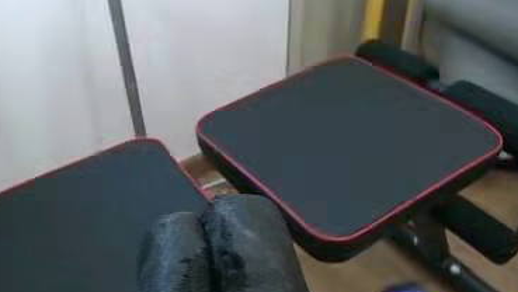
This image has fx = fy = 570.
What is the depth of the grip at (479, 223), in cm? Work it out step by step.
True size ~ 5.5 cm
Edges: (467, 242), (487, 213)
Size in pixels = sqrt((487 - 467)**2 + (242 - 213)**2) = 35 px
Distance from the camera = focal length * true size / size in pixels = 570 * 5.5 / 35 = 89.6 cm
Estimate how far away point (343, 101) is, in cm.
79.7
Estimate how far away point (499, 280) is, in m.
1.068
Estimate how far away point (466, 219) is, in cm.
89.7
